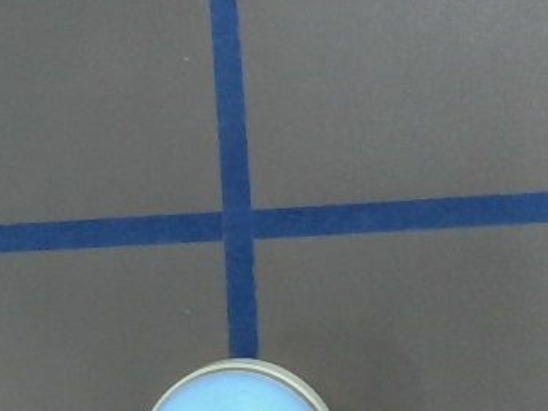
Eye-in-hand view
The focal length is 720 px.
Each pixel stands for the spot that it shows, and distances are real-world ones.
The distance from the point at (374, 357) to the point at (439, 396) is 22 mm.
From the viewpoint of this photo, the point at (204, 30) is 237 mm away.
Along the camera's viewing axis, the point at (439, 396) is 223 mm out.
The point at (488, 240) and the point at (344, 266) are 45 mm apart.
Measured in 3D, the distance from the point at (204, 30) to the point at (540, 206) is 121 mm.
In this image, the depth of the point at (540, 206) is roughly 227 mm.
